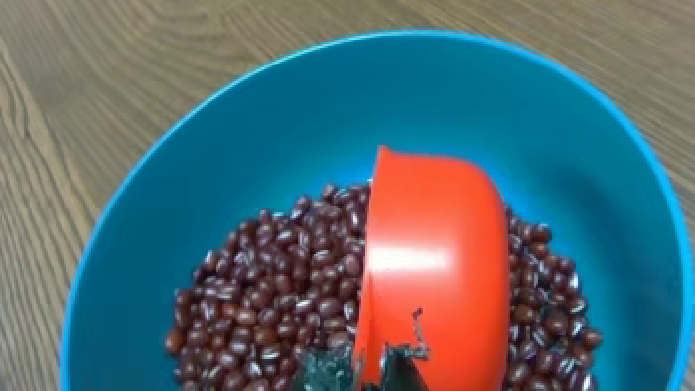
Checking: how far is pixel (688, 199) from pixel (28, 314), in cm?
30.8 centimetres
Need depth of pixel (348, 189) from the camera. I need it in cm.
25.2 centimetres
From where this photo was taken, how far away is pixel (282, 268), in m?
0.231 metres
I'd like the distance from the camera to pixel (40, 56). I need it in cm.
44.6 centimetres
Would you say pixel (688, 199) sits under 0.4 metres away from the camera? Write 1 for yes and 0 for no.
1
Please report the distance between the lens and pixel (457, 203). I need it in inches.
5.2 inches
